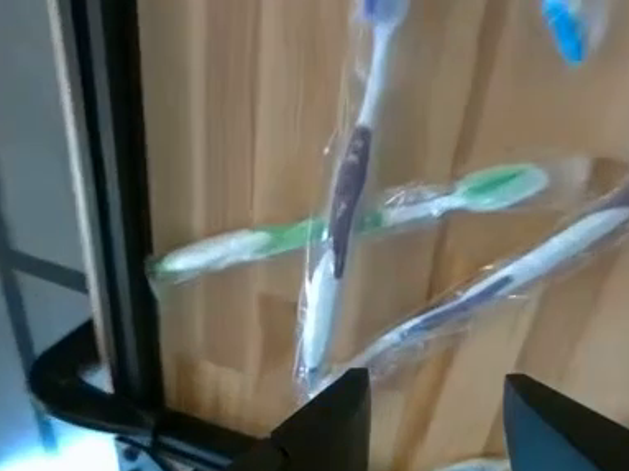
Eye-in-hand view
Operator: gripper to the black frame rail at (105, 214): go left or go right?
Robot: To reach the black frame rail at (105, 214), the hand has to go left.
Operator: Teleop check — nudging the hand 8 cm forward, would it still be short of the black frame rail at (105, 214)?
Robot: Yes.
